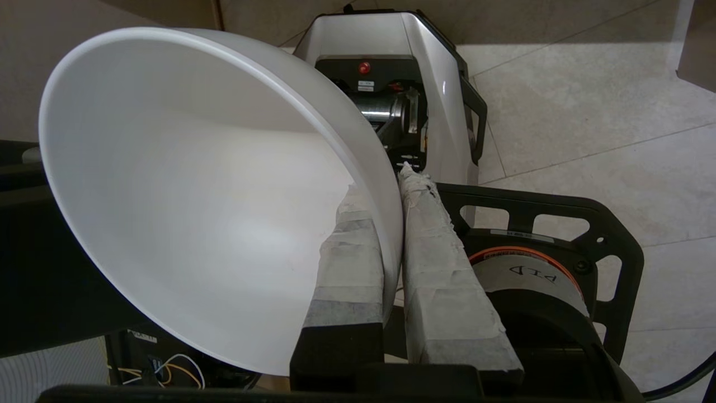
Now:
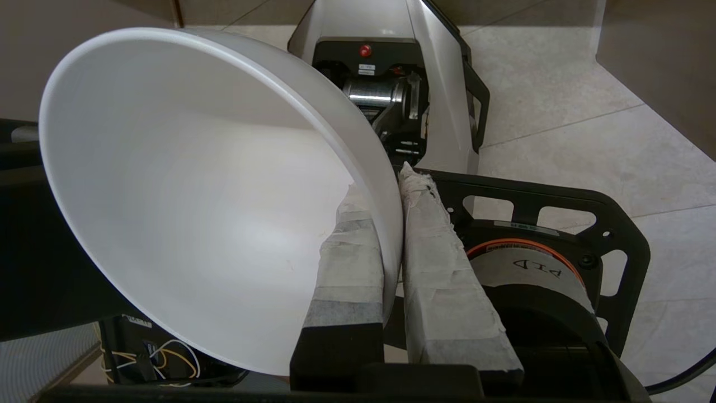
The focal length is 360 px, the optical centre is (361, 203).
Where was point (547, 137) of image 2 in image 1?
[615, 155]
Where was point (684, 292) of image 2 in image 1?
out of view
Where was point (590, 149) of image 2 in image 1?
[662, 167]
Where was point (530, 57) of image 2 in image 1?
[600, 74]
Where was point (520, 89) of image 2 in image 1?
[587, 107]
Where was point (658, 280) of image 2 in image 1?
out of view
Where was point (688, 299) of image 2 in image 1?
out of view
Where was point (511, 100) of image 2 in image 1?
[577, 118]
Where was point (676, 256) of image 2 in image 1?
out of view
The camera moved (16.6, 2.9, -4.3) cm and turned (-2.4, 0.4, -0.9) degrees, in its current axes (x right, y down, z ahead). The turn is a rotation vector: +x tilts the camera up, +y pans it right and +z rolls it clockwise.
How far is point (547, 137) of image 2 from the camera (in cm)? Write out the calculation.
In image 1: (615, 155)
Lens distortion: small
Corrected for the turn = (615, 155) rotated by (2.4, -0.4, 0.9) degrees = (614, 144)
Shift in x = 614 - 547 = 67 px
Pixels from centre = 614 - 361 = 253 px
Depth = (focal length · move right - pixels from centre · move ahead) / shift = (360 · 16.6 - 253 · (-4.3)) / 67 = (5976 - (-1087.9)) / 67 = 7063.9 / 67 = 105.4 cm
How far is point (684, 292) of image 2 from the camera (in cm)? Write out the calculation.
In image 1: out of view, so can't triangulate
Depth by eye ≈ 113.7 cm
